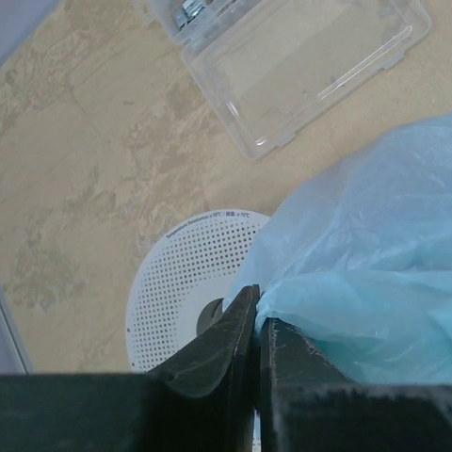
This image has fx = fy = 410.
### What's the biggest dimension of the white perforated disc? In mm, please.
159

